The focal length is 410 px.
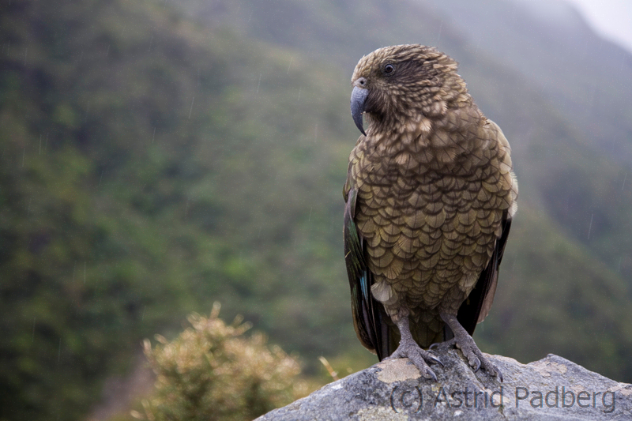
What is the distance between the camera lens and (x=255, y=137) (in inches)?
703

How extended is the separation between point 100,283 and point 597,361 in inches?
678

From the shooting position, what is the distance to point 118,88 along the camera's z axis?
18531 mm

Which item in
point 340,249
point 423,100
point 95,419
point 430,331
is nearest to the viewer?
point 423,100

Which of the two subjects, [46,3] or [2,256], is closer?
[2,256]

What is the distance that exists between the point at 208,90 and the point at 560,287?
17.1 m

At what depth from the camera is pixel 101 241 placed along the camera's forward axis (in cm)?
1490

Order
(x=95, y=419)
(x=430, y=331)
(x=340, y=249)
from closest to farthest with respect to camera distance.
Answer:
1. (x=430, y=331)
2. (x=95, y=419)
3. (x=340, y=249)

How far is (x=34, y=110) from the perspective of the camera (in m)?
17.0

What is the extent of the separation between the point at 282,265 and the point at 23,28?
52.0 ft

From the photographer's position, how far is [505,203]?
2908mm

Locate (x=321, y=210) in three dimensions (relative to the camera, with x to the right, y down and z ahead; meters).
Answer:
(0.20, 0.00, 16.06)

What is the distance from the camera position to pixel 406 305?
3.23 metres

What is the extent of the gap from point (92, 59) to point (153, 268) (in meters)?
10.8

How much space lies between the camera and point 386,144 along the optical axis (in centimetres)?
287

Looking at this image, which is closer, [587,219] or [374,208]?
[374,208]

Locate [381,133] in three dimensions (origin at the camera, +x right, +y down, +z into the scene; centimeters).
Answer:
(47, -55, 293)

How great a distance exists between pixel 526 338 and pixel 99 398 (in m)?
14.1

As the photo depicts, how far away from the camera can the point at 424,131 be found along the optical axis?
9.06ft

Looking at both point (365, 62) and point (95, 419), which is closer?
point (365, 62)

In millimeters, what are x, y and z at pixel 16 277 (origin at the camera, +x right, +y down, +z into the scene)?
(-9816, 2204, 13414)

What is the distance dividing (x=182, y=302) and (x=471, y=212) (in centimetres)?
1383

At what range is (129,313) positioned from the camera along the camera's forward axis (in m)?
14.3
